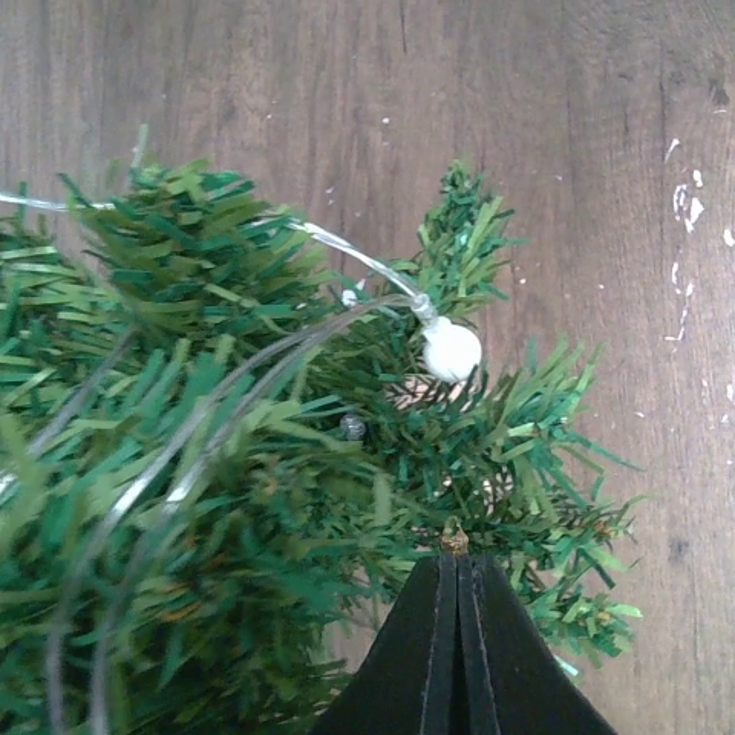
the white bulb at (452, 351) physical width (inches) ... 0.6
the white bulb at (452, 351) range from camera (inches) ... 6.2
